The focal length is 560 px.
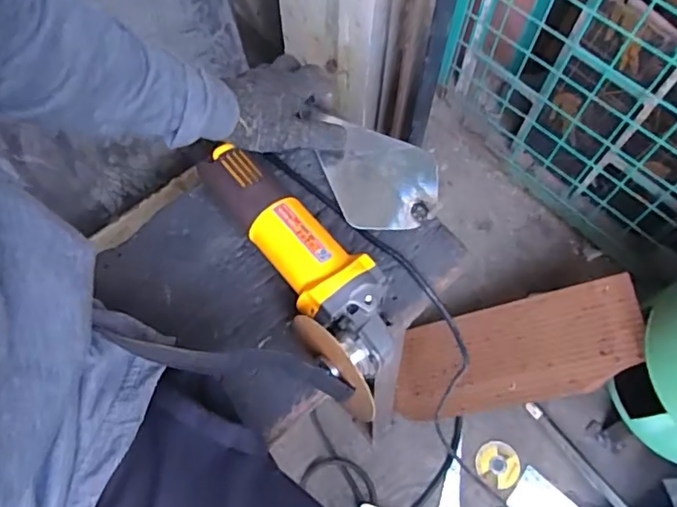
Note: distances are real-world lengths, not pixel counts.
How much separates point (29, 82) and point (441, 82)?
756 millimetres

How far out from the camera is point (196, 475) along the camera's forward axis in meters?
0.362

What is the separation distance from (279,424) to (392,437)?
41.9 cm

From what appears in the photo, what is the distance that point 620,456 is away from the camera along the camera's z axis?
2.820ft

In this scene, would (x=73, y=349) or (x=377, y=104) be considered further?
(x=377, y=104)

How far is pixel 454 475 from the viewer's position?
867mm

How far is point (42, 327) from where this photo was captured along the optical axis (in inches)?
13.51

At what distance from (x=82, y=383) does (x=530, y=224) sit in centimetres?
82.9

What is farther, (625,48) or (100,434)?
(625,48)

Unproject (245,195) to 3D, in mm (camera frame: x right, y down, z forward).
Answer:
(-86, -54, 522)

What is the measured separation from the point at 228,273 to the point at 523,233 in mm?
635

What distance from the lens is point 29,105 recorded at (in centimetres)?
36.7

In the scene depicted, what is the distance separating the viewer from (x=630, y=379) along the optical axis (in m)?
0.728

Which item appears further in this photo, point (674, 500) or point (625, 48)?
point (674, 500)

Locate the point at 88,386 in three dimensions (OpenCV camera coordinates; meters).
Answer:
(-0.165, 0.088, 0.370)

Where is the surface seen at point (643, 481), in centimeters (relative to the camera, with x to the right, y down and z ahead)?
(45.1, 33.7, 82.9)

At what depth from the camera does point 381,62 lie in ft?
2.791

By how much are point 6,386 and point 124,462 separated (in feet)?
0.287

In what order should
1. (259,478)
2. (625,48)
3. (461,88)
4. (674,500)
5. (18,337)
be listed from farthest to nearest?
(461,88)
(674,500)
(625,48)
(259,478)
(18,337)

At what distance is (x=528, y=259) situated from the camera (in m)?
0.998

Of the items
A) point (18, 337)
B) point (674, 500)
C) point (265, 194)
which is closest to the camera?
point (18, 337)

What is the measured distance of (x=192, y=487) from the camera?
35.8cm
